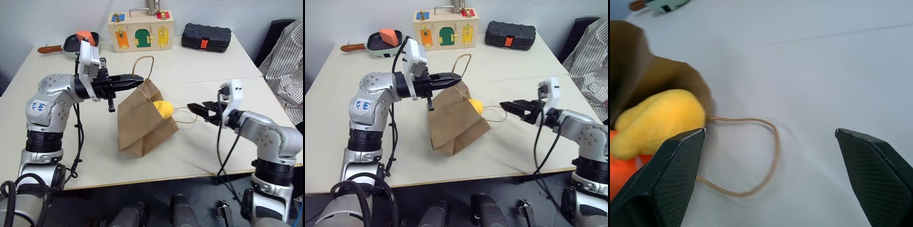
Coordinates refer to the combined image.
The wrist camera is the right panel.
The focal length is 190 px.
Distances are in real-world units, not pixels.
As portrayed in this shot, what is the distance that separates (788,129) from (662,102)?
0.390 ft

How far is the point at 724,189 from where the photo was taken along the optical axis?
0.172 metres

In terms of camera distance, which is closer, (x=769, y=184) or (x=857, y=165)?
(x=857, y=165)

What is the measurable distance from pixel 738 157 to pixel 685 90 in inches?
3.74

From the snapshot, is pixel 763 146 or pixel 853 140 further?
pixel 763 146

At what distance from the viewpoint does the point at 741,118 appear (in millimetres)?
215

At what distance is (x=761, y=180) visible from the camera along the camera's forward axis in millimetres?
164

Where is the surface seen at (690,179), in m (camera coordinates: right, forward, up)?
(-0.029, 0.078, -0.028)

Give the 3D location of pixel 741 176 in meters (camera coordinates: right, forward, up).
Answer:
(-0.016, 0.174, -0.059)

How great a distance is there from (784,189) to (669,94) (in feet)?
0.435

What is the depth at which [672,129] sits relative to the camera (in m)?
0.162

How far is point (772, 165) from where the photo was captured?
6.66 inches

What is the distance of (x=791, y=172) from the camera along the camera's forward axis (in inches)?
6.27

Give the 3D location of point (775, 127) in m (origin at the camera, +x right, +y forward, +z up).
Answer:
(0.017, 0.193, -0.015)

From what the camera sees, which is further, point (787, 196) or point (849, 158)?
point (787, 196)

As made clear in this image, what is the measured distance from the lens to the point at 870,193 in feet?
0.237

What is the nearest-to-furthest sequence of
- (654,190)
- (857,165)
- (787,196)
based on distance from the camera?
(654,190)
(857,165)
(787,196)

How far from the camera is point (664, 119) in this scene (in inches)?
6.29

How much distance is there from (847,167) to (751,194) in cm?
9.5

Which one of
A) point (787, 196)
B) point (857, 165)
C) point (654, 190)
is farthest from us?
point (787, 196)

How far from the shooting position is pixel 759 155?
0.592 feet
